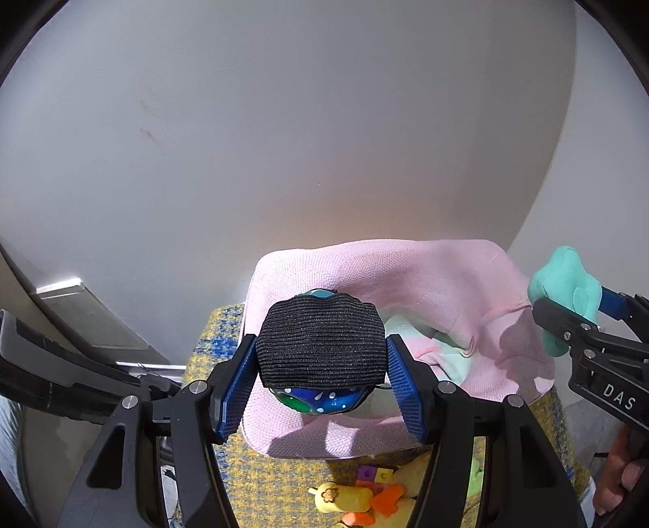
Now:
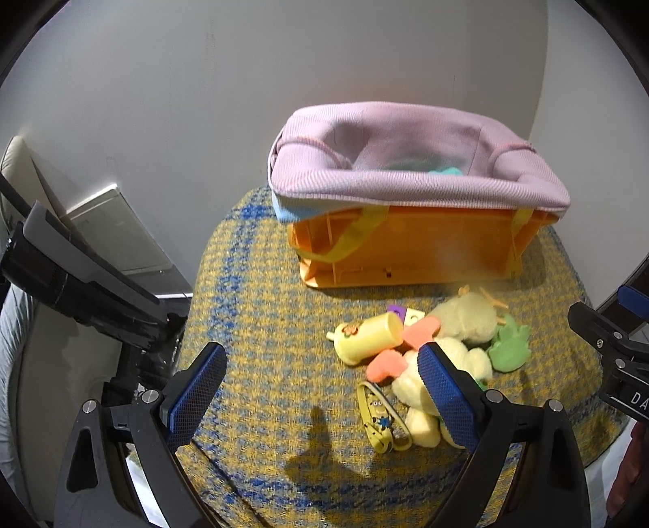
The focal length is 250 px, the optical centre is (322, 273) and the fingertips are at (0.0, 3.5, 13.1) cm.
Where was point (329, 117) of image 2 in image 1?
[306, 272]
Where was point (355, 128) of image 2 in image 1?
[334, 285]
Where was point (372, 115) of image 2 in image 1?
[353, 269]
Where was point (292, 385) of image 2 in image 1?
[284, 522]
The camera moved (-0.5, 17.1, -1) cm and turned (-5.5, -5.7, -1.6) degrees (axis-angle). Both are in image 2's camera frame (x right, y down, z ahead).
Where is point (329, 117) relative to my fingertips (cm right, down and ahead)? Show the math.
Match in image 1: (306, 272)
Lens distortion: too large to triangulate
Depth by eye ≈ 25.2 cm
Right of the camera ≈ 0.7 cm
Down from the camera ≈ -18.4 cm
Offset = (right, down, depth) − fingertips = (0.7, -18.4, 25.2) − (0.0, 3.5, 13.1) = (0.7, -21.9, 12.1) cm
If I closed now, would that point be between the fingertips? no
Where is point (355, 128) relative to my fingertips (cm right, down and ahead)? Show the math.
Match in image 1: (334, 285)
Lens distortion: too large to triangulate
Depth by eye ≈ 26.3 cm
Right of the camera ≈ 3.9 cm
Down from the camera ≈ -17.5 cm
Offset = (right, down, depth) − fingertips = (3.9, -17.5, 26.3) − (0.0, 3.5, 13.1) = (3.9, -21.0, 13.2) cm
If I closed now, would that point be between the fingertips? no
